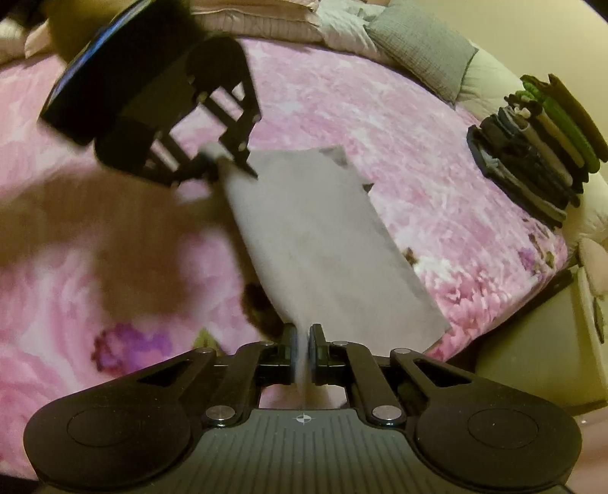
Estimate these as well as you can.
Operator: Estimate the real-world distance between the surface at (445, 314) and the surface at (300, 286).
1) 7.4 in 2) 10.8 in
Robot: 1
Operator: Measure the straight-line distance from the surface at (68, 288) to the surface at (64, 314).
1) 0.9 in 2) 1.8 in
Robot: 1
Operator: Hey, which is nearer the camera, the surface at (445, 314) or the surface at (300, 286)?
1) the surface at (300, 286) 2) the surface at (445, 314)
Robot: 1
